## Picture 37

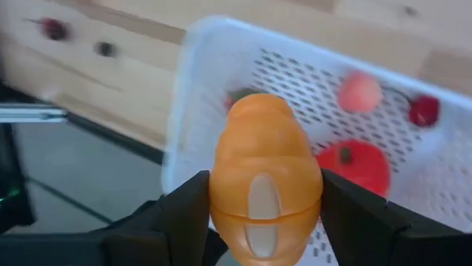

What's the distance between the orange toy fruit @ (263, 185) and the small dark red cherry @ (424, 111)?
Roughly 16.8 centimeters.
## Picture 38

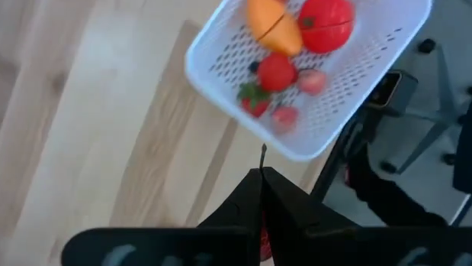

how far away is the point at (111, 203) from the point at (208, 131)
The distance is about 14.5 centimeters.
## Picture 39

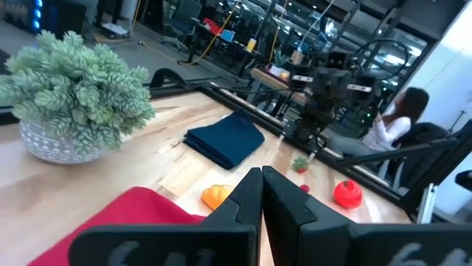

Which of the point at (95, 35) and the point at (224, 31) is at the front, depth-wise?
That's the point at (95, 35).
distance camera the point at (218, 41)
Roughly 405.9 centimeters from the viewpoint.
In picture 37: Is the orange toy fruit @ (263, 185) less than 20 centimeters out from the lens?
Yes
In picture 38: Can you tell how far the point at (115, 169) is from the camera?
Somewhere near 28.6 centimeters.
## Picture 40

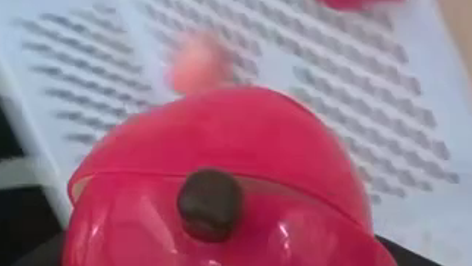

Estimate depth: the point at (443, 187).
Approximately 21.4 centimeters.
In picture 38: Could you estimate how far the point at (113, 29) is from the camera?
25.9 centimeters.
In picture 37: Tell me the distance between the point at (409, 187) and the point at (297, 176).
Approximately 19.0 centimeters.
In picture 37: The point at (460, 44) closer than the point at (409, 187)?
Yes
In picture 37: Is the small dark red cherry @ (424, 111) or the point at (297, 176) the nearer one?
The closer one is the point at (297, 176).
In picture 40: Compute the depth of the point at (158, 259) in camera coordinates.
6.8 centimeters or so.
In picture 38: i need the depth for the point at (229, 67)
About 28.3 centimeters from the camera.
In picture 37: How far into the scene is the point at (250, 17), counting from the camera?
The depth is 21.6 centimeters.
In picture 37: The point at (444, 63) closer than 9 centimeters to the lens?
No
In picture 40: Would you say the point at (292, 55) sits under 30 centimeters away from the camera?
Yes
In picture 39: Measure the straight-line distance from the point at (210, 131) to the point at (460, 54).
The distance is about 312.9 centimeters.
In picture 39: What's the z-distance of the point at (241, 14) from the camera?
The camera is 385.8 centimeters from the point at (241, 14).
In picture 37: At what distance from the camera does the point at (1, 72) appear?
Depth: 36.7 centimeters.
